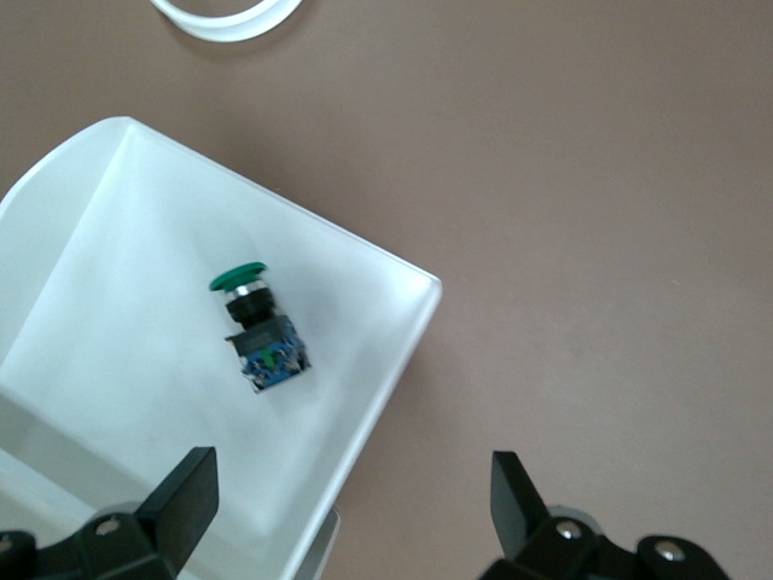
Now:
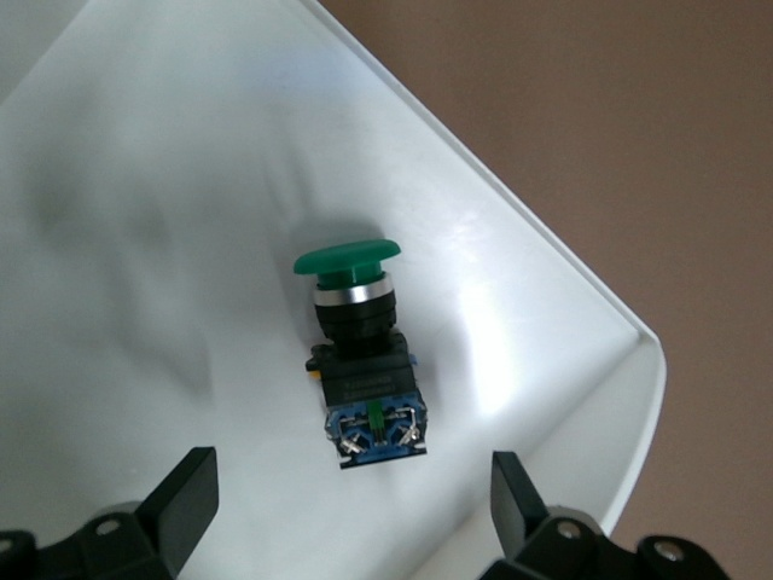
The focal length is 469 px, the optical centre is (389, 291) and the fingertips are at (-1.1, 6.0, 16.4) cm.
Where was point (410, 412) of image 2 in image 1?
[286, 351]
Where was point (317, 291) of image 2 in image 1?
[224, 297]
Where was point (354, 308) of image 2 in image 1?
[241, 299]
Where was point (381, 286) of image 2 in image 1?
[255, 285]
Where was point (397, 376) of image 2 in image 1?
[272, 331]
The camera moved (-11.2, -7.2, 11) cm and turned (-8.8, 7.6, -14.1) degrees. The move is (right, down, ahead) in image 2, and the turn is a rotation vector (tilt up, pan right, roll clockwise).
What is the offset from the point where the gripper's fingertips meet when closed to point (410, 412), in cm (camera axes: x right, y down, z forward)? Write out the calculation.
In image 1: (286, 351)
Lens distortion: small
Without the rotation = (286, 351) rotated by (8.8, -7.6, 14.1) degrees = (216, 245)
Shift in x = 216 - 410 = -194 px
Pixels from centre = 216 - 389 = -173 px
Depth = (focal length · move right - pixels from centre · move ahead) / shift = (469 · (-11.2) - (-173) · 11) / (-194) = (-5252.8 - (-1903)) / (-194) = -3349.8 / (-194) = 17.3 cm
Right of the camera = (x - centre x) · depth / focal length = (410 - 389) · 17.3 / 469 = 0.8 cm
Down from the camera = (y - centre y) · depth / focal length = (412 - 291) · 17.3 / 469 = 4.5 cm
From the fingertips = (right, down, depth) - fingertips = (0.8, 4.5, 17.3) - (-1.1, 6.0, 16.4) = (1.9, -1.5, 0.9) cm
Between the fingers? maybe
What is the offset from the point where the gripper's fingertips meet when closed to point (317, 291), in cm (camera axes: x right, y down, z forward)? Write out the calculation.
In image 1: (224, 297)
Lens distortion: small
Without the rotation = (224, 297) rotated by (8.8, -7.6, 14.1) degrees = (160, 172)
Shift in x = 160 - 317 = -157 px
Pixels from centre = 160 - 389 = -229 px
Depth = (focal length · move right - pixels from centre · move ahead) / shift = (469 · (-11.2) - (-229) · 11) / (-157) = (-5252.8 - (-2519)) / (-157) = -2733.8 / (-157) = 17.4 cm
Right of the camera = (x - centre x) · depth / focal length = (317 - 389) · 17.4 / 469 = -2.7 cm
Down from the camera = (y - centre y) · depth / focal length = (291 - 291) · 17.4 / 469 = 0.0 cm
From the fingertips = (right, down, depth) - fingertips = (-2.7, 0.0, 17.4) - (-1.1, 6.0, 16.4) = (-1.6, -6.0, 1.0) cm
Between the fingers? no
